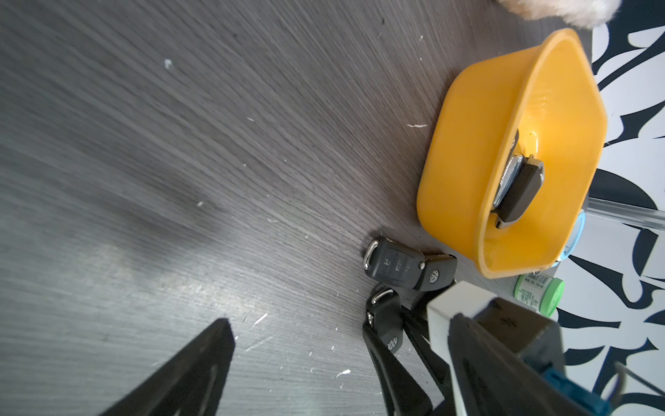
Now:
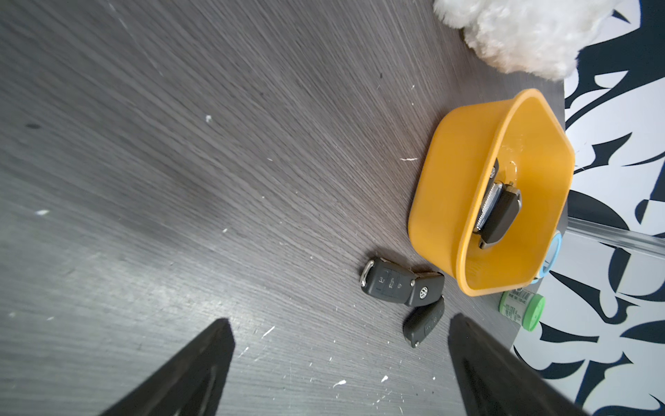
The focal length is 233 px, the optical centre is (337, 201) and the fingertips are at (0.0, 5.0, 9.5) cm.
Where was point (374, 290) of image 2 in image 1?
[379, 274]
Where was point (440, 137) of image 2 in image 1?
[453, 99]
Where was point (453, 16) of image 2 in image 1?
out of view
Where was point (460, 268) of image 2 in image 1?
[478, 247]
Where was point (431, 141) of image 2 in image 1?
[443, 104]
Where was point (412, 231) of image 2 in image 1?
[421, 209]
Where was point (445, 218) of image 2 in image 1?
[460, 193]
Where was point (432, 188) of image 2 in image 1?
[445, 157]
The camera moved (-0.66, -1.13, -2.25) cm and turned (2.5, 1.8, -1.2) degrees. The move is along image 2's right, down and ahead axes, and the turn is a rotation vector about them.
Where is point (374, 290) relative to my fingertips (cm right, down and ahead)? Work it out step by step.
In image 1: (379, 274)
Lens distortion: small
Corrected for the turn = (379, 274) rotated by (-2.5, -1.8, 1.2) degrees = (370, 286)
Shift in x = 370 - 374 = -4 px, too small to triangulate
Estimated depth ≈ 20.4 cm
Right of the camera ≈ 3.2 cm
Down from the camera ≈ 7.3 cm
Offset = (right, down, depth) - fingertips = (3.2, 7.3, 20.4) - (0.0, 5.0, 9.5) = (3.2, 2.3, 10.9) cm
Would closing now pinch that exact spot? no
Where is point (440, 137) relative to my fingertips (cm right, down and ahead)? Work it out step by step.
In image 1: (453, 99)
Lens distortion: small
Corrected for the turn = (453, 99) rotated by (-2.5, -1.8, 1.2) degrees = (444, 115)
Shift in y = 115 - 137 = -22 px
Pixels from centre = 115 - 201 = -86 px
Depth = (focal length × move down - pixels from centre × move ahead) / shift = (233 × (-1.13) - (-86) × (-2.25)) / (-22) = (-263.29 - 193.5) / (-22) = -456.79 / (-22) = 20.8 cm
Right of the camera ≈ 9.1 cm
Down from the camera ≈ -5.3 cm
Offset = (right, down, depth) - fingertips = (9.1, -5.3, 20.8) - (0.0, 5.0, 9.5) = (9.1, -10.3, 11.3) cm
Would closing now pinch that exact spot? no
